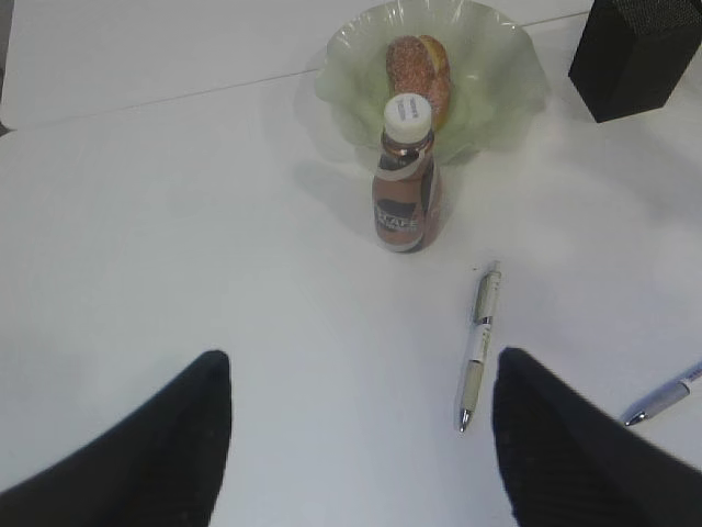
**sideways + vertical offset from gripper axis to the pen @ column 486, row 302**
109mm right; 134mm down.

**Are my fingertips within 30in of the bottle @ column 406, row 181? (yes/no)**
Yes.

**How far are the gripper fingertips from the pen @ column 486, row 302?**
351mm.

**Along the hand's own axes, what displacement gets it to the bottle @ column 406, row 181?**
36mm right; 26mm down; 288mm forward.

